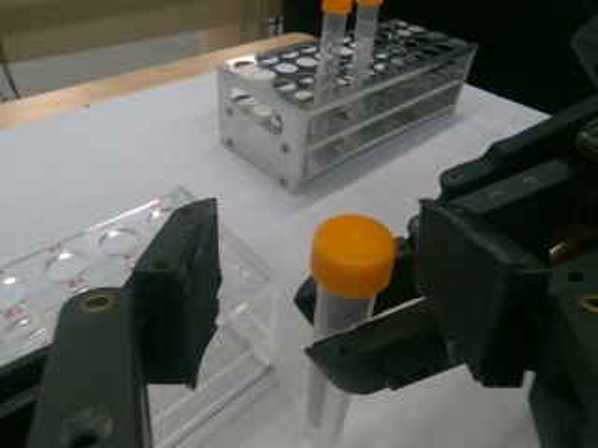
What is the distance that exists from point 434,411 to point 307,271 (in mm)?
108

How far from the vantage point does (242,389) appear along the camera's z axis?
204 mm

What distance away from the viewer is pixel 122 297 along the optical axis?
71 mm

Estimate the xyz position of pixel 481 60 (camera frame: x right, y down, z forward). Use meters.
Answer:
(0.438, -0.395, 1.000)

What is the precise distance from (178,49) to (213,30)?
59.5 cm

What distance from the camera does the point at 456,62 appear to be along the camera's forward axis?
0.397m

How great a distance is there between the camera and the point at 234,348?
0.186 metres

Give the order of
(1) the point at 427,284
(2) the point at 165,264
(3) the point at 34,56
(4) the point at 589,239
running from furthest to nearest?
(3) the point at 34,56 → (4) the point at 589,239 → (1) the point at 427,284 → (2) the point at 165,264

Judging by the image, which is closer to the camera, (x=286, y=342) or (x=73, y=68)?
(x=286, y=342)

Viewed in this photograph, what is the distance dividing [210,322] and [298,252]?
186mm

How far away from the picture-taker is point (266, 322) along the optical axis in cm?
18.5

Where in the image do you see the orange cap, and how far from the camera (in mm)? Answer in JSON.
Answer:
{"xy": [352, 254], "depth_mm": 101}

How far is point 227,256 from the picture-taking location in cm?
17.6

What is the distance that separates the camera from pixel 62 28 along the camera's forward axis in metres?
1.308

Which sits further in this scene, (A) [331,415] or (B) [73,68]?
(B) [73,68]

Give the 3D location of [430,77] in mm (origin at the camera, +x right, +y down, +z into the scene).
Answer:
(120, -135, 379)

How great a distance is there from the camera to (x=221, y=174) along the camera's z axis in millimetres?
338
